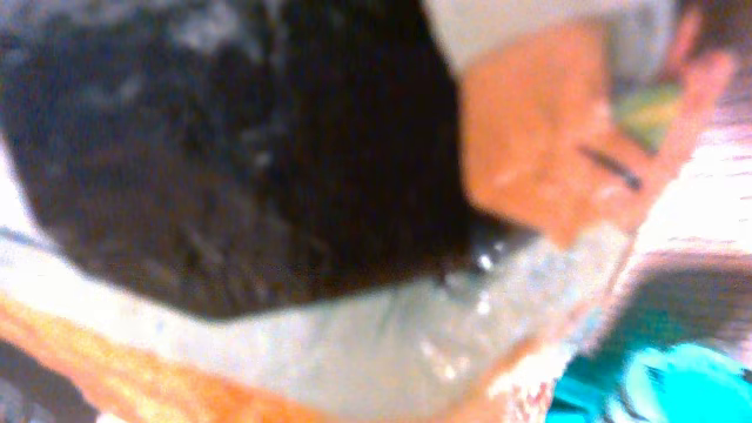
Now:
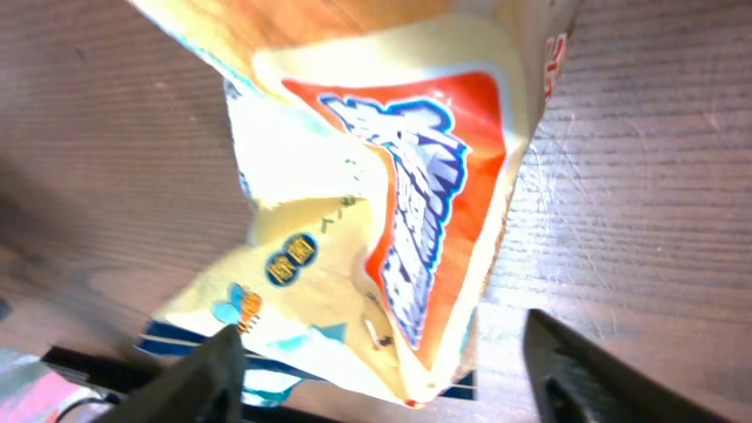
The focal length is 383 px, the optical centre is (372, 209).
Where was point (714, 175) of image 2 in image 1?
out of view
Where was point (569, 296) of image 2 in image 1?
out of view
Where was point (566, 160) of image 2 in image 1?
out of view
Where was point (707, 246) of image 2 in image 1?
out of view
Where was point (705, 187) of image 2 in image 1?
out of view
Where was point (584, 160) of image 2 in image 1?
out of view
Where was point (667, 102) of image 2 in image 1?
out of view
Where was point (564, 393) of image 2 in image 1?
on the gripper
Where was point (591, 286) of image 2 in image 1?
out of view
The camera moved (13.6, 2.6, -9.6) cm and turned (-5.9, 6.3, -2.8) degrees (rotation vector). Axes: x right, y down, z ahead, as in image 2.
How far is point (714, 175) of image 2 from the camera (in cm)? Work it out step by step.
Match in image 1: out of view, so can't triangulate
Depth by eye ≈ 11.0 cm
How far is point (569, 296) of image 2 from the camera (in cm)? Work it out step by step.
Match in image 1: out of view, so can't triangulate
Depth by eye ≈ 16.0 cm
